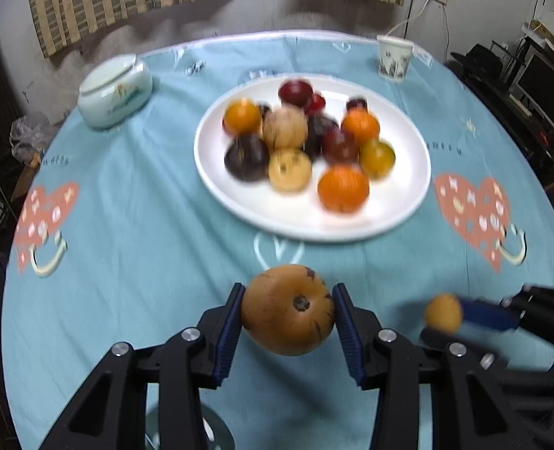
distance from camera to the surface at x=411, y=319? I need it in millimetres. about 177 millimetres
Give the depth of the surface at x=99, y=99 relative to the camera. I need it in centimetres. about 25.2 centimetres
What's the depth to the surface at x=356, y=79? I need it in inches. about 13.8 inches
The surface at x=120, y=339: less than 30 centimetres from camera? yes
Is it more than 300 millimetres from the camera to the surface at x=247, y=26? yes
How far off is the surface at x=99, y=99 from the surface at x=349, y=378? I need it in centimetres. about 44.8 centimetres
